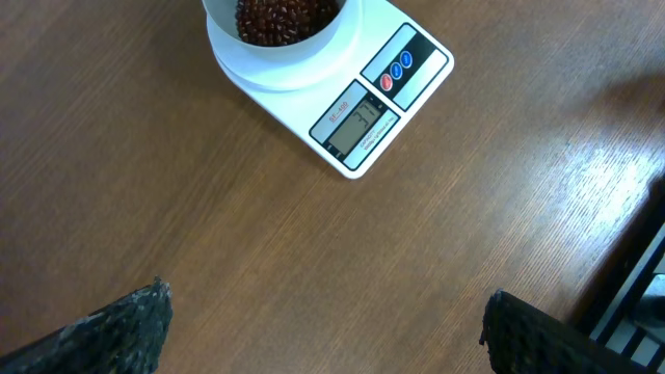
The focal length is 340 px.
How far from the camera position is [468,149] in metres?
0.32

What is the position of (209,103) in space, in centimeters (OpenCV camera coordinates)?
(-12.6, -8.6, 34.1)

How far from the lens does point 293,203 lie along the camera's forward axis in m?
0.32

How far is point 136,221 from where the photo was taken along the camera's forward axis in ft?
1.08

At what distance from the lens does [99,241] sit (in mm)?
328

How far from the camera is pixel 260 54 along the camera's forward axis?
0.27 m

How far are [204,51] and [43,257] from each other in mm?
260

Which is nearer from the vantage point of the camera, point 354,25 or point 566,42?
point 354,25

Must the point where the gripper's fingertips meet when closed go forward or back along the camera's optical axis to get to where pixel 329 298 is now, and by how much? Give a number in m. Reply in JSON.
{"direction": "forward", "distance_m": 0.211}

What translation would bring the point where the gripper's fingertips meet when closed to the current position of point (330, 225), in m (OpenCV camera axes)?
(-0.001, 0.002, 0.220)

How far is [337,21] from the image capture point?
261 millimetres

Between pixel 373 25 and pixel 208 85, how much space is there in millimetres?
175

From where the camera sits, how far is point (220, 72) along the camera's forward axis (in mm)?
345

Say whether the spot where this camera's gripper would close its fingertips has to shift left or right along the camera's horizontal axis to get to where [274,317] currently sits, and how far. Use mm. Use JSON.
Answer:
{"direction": "left", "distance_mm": 52}

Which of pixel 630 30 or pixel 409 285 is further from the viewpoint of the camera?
pixel 630 30

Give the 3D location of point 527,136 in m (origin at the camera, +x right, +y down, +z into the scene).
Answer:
(0.183, -0.048, 0.316)

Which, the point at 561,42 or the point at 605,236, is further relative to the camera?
the point at 561,42

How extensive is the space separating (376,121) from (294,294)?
17.6 cm

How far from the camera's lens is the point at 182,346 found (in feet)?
1.01

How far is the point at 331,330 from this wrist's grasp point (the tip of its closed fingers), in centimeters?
22.7

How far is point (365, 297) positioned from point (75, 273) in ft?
0.92

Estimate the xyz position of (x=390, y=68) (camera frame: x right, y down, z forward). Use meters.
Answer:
(0.053, -0.112, 0.313)

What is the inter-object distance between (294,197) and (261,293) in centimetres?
9.3

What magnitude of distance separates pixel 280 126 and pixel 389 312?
0.664 feet

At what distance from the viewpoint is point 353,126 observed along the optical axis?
0.31 metres
